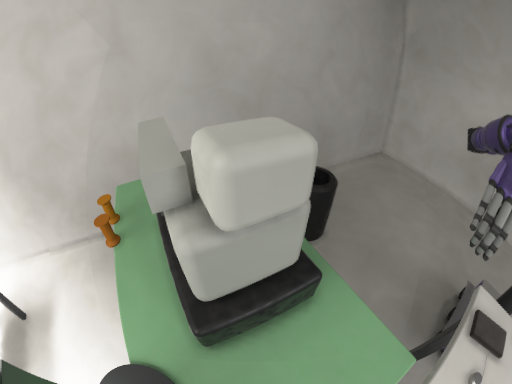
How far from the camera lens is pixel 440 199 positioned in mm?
2191

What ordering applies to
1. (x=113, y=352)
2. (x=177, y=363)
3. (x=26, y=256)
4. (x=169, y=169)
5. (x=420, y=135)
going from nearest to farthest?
(x=169, y=169)
(x=177, y=363)
(x=113, y=352)
(x=26, y=256)
(x=420, y=135)

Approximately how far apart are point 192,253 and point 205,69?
1508 mm

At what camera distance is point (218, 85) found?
60.27 inches

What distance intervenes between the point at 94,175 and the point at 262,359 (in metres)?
1.70

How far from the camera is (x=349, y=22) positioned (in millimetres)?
1667

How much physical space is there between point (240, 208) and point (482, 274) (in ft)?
8.50

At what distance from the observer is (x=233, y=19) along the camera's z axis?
1264 mm

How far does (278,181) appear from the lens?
0.980 feet

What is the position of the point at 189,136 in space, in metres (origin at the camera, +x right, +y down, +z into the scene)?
(-0.535, -0.446, 1.651)

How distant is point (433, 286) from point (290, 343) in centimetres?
161.7

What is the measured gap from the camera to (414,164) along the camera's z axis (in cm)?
275.0

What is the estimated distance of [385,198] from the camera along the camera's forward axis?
2.20 metres

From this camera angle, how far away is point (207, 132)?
11.99 inches

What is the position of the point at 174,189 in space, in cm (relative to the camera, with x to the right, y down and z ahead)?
(-14.2, -0.4, 36.0)

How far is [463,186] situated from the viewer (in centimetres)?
204.7

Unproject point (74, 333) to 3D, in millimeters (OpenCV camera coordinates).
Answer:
(-1260, 983, 894)

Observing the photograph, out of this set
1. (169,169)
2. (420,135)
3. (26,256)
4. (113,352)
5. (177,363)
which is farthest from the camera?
(420,135)

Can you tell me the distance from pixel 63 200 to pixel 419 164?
172.33 inches

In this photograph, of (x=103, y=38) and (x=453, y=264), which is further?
(x=453, y=264)

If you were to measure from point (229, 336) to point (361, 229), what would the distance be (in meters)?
1.71

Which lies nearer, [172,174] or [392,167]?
[172,174]

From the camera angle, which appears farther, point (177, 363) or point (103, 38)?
point (103, 38)
